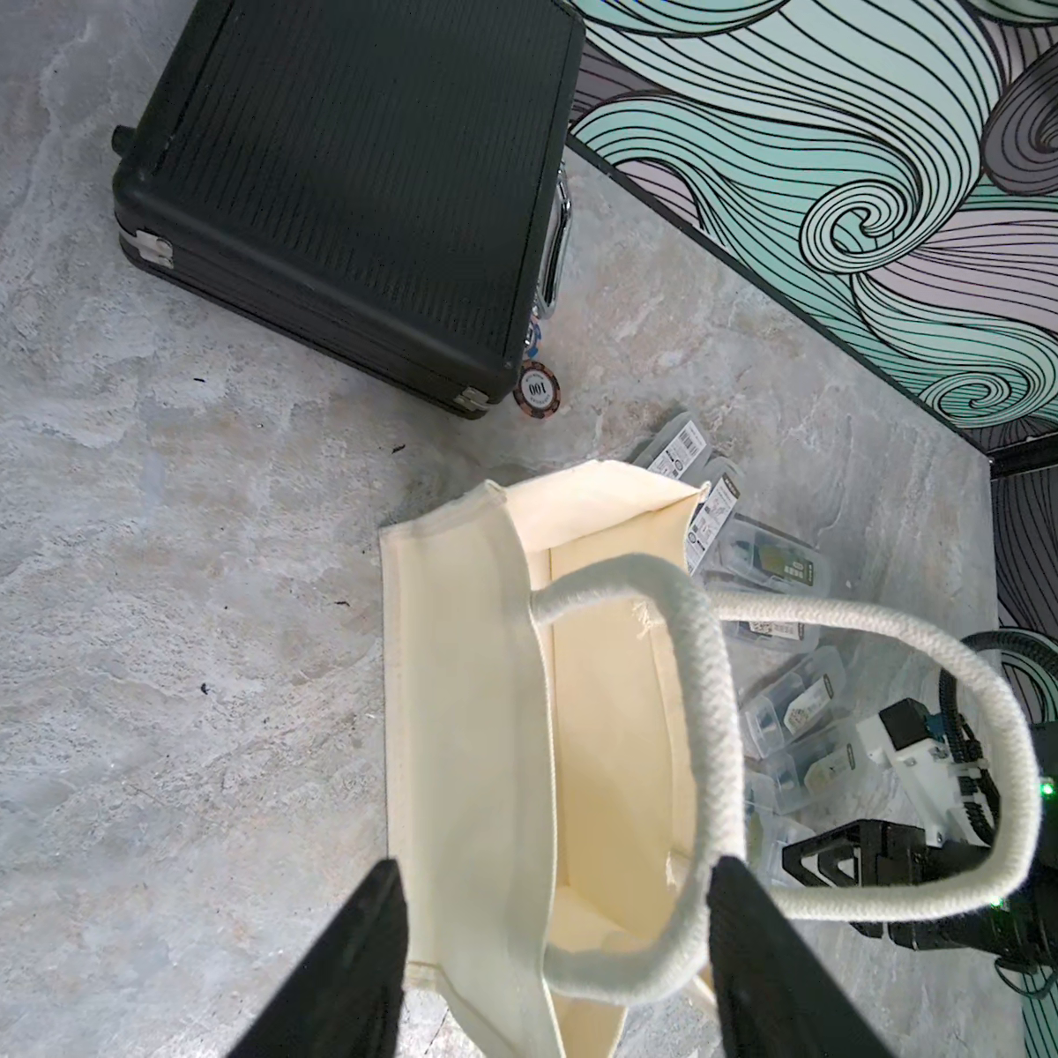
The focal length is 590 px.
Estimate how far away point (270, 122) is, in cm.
31.0
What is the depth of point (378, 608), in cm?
34.5
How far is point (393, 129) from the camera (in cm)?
34.8
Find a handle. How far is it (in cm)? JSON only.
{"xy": [711, 729], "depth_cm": 13.9}
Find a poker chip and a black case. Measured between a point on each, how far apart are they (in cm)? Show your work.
Poker chip: at (535, 391), depth ≈ 43.8 cm
Black case: at (341, 152), depth ≈ 32.8 cm
Difference in the image plane ≈ 14.3 cm
Depth difference = 43.8 − 32.8 = 11.0 cm
Distance = √(difference in the image plane² + depth difference²) = √(14.3² + 11.0²) = 18.0 cm
